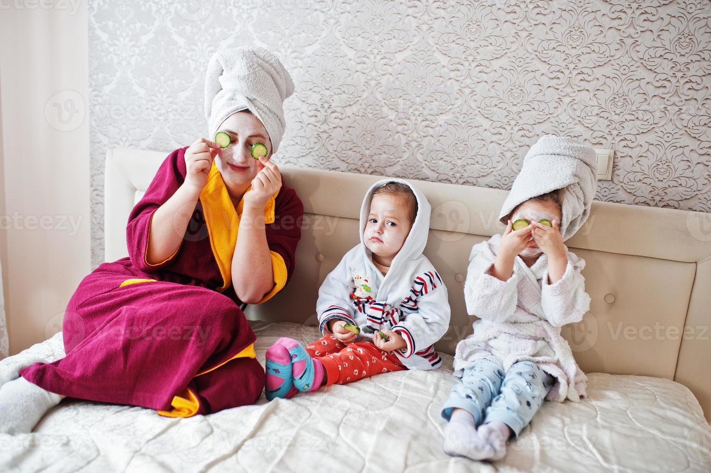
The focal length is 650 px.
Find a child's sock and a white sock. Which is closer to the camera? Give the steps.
Child's sock: pixel (279, 372), depth ~ 148.4 cm
White sock: pixel (464, 437), depth ~ 132.6 cm
Compare the depths: 132.6 < 148.4
Closer: white sock
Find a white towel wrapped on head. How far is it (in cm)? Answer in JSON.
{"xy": [555, 175], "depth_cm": 162.8}
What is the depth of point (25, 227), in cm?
226.3
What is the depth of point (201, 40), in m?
2.113
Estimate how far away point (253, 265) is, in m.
1.683
